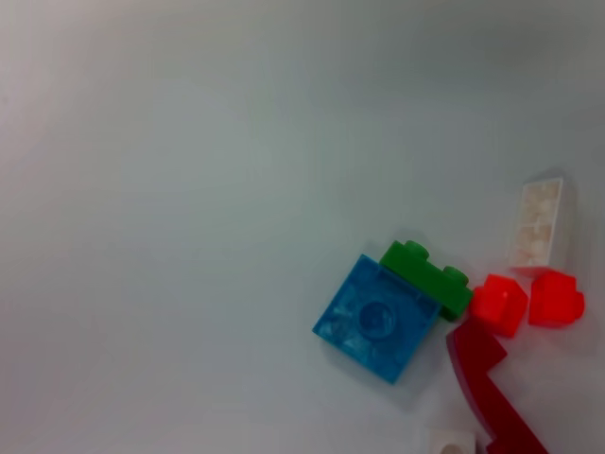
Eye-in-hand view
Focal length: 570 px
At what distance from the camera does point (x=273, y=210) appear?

Point (x=273, y=210) sits about 0.216 m away.

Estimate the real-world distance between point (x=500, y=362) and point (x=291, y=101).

Around 0.124 m.

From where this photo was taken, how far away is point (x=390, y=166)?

Estimated at 0.218 m.

